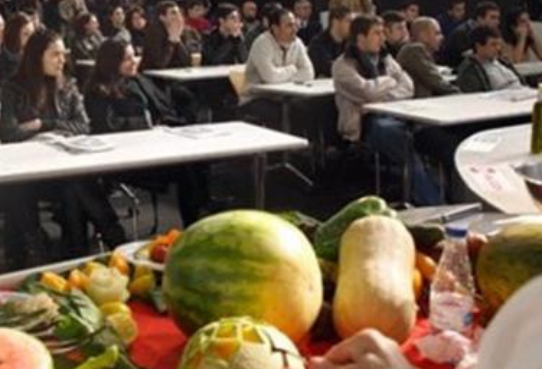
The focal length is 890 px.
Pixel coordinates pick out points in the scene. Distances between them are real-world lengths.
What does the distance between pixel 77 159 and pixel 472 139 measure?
1.82 meters

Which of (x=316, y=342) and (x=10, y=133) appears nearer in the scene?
(x=316, y=342)

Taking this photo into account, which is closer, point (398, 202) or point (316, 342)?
point (316, 342)

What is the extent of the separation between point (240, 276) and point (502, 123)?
16.5ft

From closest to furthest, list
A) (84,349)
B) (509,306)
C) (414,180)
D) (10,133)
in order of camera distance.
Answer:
(509,306) < (84,349) < (10,133) < (414,180)

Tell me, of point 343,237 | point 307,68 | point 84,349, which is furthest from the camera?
point 307,68

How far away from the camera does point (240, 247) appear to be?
54.8 inches

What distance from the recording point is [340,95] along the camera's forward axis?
21.4 ft

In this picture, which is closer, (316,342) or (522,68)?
(316,342)

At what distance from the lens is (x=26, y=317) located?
138 centimetres

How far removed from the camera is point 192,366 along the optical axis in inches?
46.3

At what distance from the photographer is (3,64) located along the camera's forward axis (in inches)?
283

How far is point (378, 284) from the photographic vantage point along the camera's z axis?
1.46m

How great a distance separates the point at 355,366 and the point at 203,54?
7.98m

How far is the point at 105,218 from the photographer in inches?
181

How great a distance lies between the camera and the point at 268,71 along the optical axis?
709 centimetres

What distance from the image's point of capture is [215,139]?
468 centimetres

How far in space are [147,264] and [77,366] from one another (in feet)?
1.49

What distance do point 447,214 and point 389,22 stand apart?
615 cm

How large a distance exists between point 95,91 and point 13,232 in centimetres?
106

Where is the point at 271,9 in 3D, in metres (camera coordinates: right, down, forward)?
(0.01, -1.59, 8.03)

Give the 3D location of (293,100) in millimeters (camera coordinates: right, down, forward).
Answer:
(174, -663, 7008)

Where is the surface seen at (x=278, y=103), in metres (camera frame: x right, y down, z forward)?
(0.06, -0.64, 7.00)
